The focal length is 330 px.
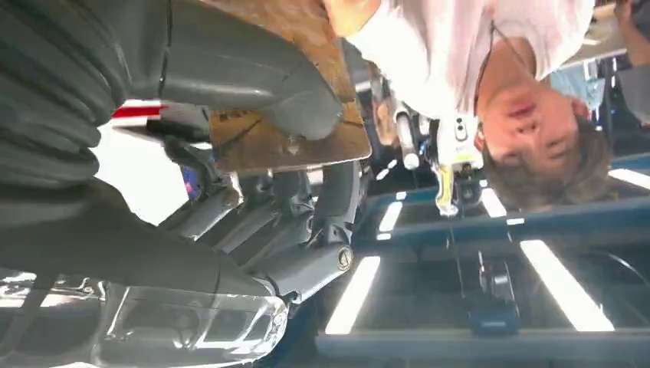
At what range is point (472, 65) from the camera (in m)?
0.723

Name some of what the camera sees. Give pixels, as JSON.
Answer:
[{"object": "brown card", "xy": [304, 144]}]

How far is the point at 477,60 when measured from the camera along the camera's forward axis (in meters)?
0.720

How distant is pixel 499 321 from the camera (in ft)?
6.927
